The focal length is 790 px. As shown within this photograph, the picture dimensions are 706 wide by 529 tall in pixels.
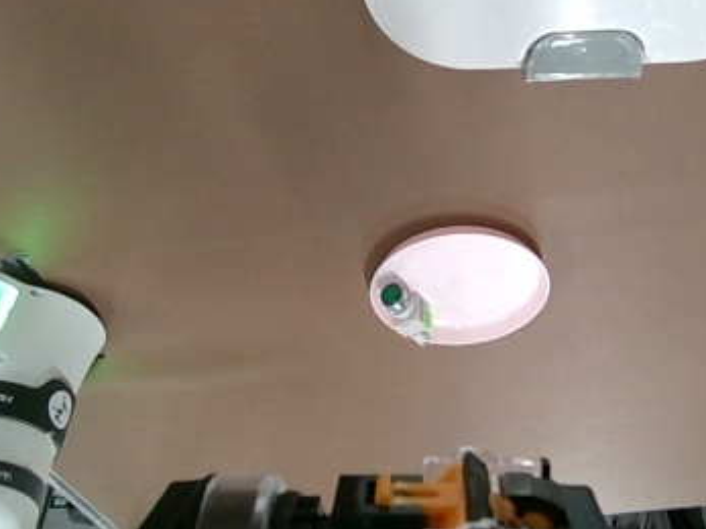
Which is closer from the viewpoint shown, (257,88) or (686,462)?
(257,88)

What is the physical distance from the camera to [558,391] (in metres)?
0.984

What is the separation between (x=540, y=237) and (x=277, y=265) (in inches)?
10.33

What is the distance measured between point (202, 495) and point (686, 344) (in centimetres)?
85.8

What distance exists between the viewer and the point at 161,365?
951 mm

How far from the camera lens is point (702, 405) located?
100.6cm

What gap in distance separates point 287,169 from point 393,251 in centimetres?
14.2

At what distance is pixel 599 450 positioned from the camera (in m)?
1.105

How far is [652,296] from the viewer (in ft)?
2.715

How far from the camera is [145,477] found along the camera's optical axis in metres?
1.178

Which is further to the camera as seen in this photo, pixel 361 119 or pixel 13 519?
pixel 13 519

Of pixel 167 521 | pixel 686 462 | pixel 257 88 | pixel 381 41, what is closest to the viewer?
pixel 167 521

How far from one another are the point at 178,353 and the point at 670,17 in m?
0.685

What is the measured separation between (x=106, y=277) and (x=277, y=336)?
7.59 inches

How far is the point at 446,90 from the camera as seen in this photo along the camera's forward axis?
2.053ft

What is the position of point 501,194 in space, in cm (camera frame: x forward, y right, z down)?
(71.5, 13.7, -6.5)

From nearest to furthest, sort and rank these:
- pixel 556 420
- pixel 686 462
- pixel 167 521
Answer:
pixel 167 521, pixel 556 420, pixel 686 462

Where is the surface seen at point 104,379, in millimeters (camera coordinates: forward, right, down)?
(977, -294, 137)

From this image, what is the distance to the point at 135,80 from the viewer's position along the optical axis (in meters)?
0.632

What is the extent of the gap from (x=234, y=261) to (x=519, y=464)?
668 millimetres

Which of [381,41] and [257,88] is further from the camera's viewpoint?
[257,88]

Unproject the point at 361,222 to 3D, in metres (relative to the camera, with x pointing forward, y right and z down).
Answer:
(0.751, 0.009, -0.040)

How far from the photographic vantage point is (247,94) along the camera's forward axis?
638 millimetres
